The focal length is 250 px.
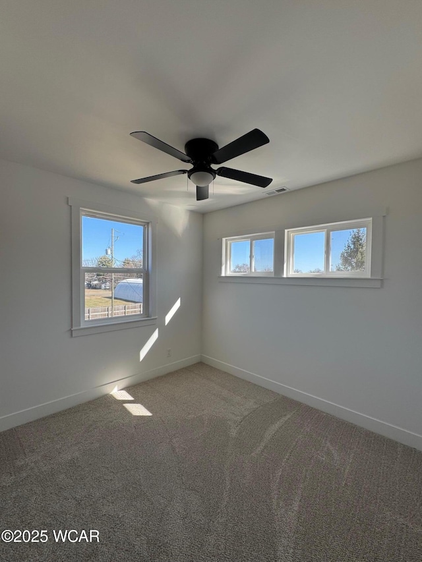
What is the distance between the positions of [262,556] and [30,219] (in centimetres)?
317

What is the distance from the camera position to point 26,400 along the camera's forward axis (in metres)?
2.48

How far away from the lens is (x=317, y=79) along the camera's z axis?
132 cm

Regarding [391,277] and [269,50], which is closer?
[269,50]

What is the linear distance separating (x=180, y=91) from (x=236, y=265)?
8.72ft

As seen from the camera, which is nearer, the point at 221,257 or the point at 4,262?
the point at 4,262

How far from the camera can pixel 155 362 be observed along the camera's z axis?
3623 millimetres

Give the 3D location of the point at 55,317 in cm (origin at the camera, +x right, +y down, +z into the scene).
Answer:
(-167, 39, 265)

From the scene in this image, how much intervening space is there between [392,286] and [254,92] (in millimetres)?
2066

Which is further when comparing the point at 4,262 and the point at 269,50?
the point at 4,262

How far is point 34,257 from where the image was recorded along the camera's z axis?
2.49 m

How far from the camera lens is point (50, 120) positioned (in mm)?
1684

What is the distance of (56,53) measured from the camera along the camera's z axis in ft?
3.88

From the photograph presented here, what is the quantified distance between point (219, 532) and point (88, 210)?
3.11 m

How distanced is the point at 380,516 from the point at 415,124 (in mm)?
2596

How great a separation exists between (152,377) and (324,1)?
384 centimetres

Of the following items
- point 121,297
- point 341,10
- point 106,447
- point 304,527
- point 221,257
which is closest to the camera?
point 341,10

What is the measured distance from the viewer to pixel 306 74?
128cm

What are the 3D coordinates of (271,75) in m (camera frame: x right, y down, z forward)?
(0.32, -1.08, 1.29)

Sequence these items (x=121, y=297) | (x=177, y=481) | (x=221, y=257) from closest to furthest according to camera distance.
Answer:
(x=177, y=481)
(x=121, y=297)
(x=221, y=257)

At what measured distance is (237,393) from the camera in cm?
317

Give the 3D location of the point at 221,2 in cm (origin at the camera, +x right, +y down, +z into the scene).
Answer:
(4, -109, 97)

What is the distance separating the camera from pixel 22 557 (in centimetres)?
133
